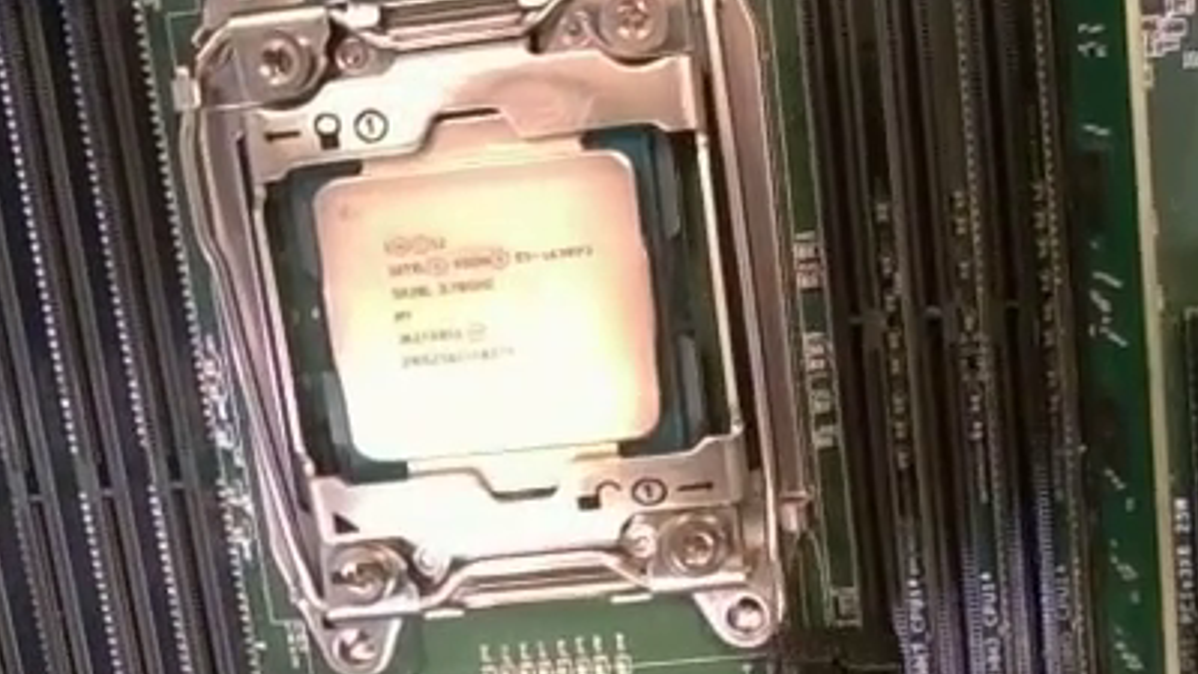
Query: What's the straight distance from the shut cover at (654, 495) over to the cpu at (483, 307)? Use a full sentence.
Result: The straight-line distance between the shut cover and the cpu is 3.3 cm.
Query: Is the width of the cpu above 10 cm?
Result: no
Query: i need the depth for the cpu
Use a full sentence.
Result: The depth of the cpu is 15.2 cm.
